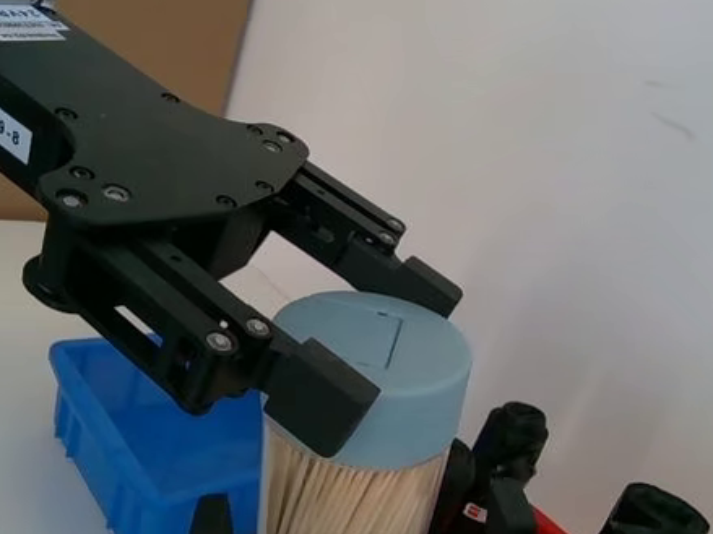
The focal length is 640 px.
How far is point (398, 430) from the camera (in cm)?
14.1
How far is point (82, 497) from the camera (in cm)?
43.5
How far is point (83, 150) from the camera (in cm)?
14.2
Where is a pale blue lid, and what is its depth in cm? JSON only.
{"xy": [403, 346], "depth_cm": 15.3}
